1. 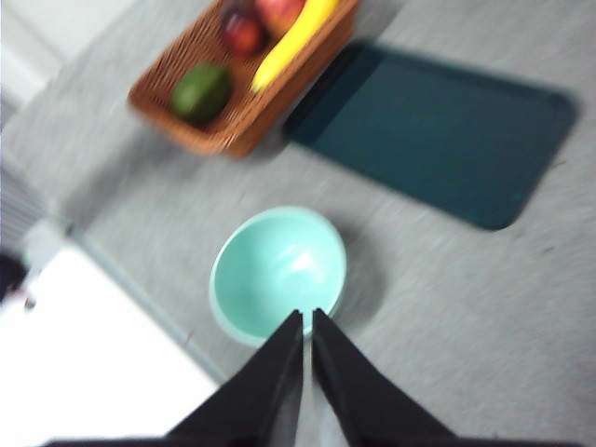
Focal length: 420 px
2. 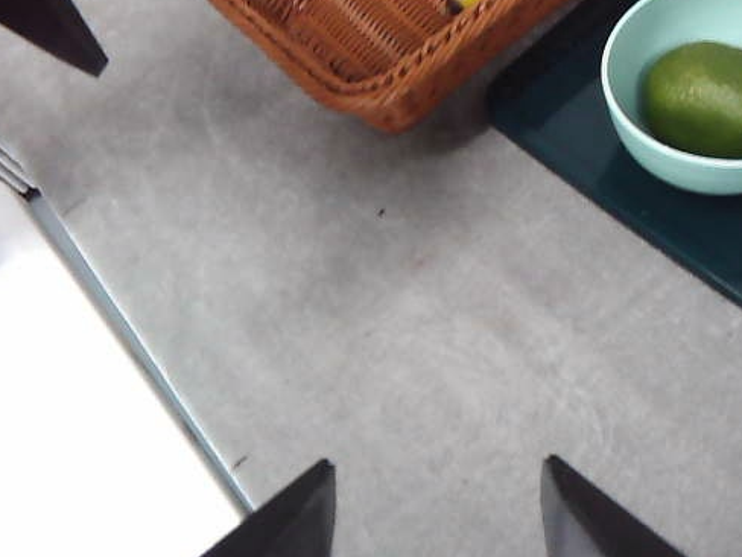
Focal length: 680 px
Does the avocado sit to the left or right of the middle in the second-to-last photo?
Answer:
left
